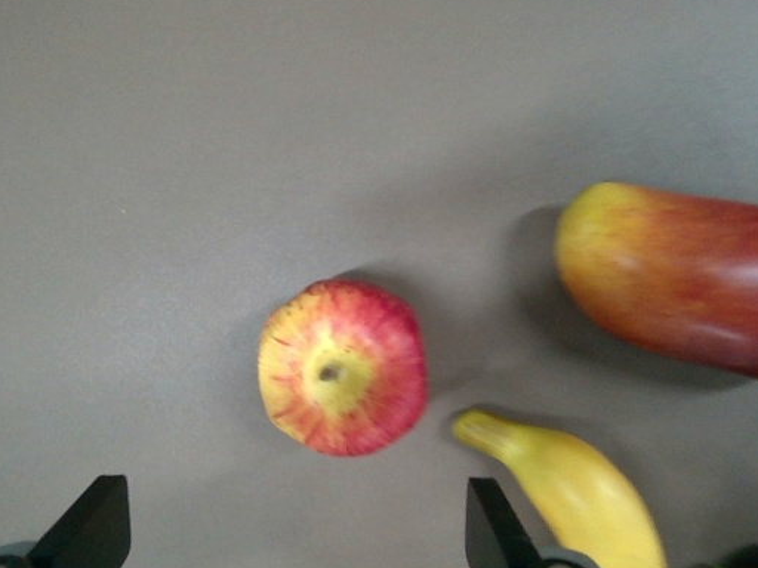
If you nudge a selection box from the apple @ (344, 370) to the yellow banana on this image using arrow keys, do you press left or right? Return JSON.
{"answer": "right"}
If a scanner read the photo column by column starting from the right, which would it reach first: the yellow banana or the apple? Return JSON.
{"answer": "the yellow banana"}
